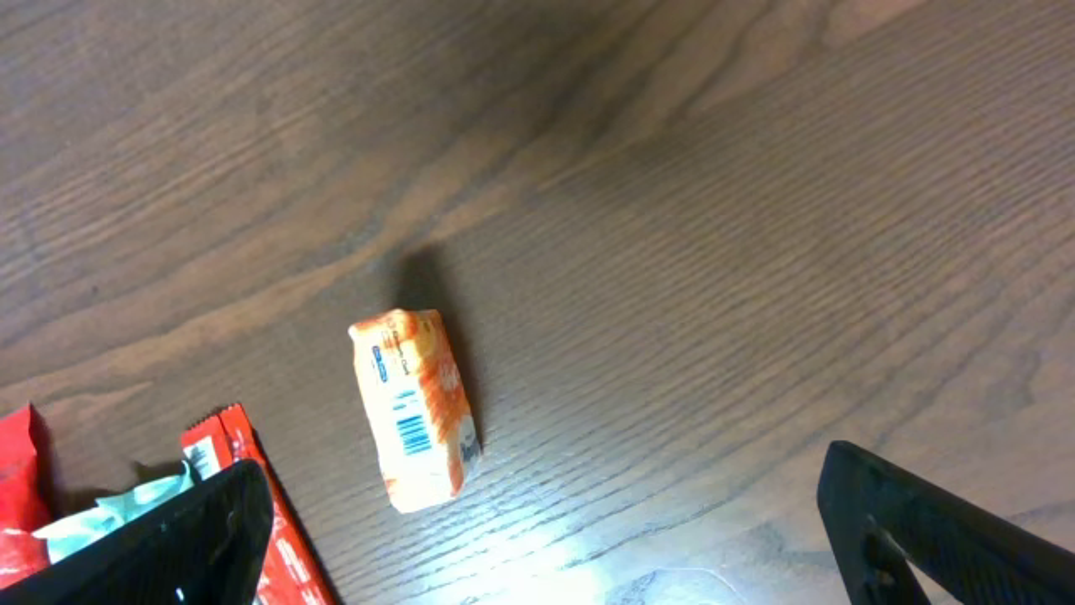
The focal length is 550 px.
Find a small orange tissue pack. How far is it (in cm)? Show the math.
Location: (415, 404)
Opposite edges: (391, 310), (441, 501)
Size in pixels = √((441 - 391)² + (501 - 310)²) = 197 px
True size ≈ 7.4 cm
Depth = focal length · true size / size in pixels = 550 · 7.4 / 197 = 20.7 cm
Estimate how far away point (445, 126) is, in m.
0.259
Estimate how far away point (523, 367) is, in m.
0.253
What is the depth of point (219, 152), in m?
0.269
